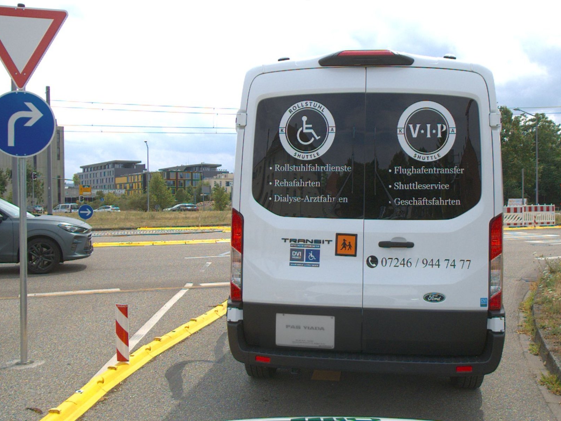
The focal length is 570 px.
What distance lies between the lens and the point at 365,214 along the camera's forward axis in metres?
3.85

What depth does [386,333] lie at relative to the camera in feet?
12.2

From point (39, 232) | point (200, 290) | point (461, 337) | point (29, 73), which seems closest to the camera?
point (461, 337)

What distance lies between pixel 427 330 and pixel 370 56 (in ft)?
5.82

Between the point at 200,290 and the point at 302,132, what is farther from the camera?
the point at 200,290

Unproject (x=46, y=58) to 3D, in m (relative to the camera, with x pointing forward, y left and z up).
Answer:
(5.46, 2.22, 1.37)

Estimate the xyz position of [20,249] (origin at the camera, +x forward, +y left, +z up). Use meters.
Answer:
(11.83, 5.30, -0.76)

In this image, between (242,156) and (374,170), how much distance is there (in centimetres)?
94

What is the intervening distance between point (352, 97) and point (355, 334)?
4.97 feet

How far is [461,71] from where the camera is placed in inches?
149

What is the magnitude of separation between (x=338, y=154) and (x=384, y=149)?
313 millimetres

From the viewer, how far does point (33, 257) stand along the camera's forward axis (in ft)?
38.9

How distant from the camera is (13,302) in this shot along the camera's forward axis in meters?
8.68

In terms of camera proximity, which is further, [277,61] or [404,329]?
[277,61]

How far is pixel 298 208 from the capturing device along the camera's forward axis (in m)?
3.92

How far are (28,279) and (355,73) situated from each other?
364 inches

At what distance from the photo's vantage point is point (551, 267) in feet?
34.4

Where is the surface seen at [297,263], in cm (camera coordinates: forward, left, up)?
(383, -11, -34)

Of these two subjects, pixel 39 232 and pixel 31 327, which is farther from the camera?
pixel 39 232

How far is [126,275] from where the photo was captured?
1155 centimetres

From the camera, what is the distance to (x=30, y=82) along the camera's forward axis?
541cm

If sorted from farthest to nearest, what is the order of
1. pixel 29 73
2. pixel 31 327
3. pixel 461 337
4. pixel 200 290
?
pixel 200 290, pixel 31 327, pixel 29 73, pixel 461 337

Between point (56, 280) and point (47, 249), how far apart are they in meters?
1.23
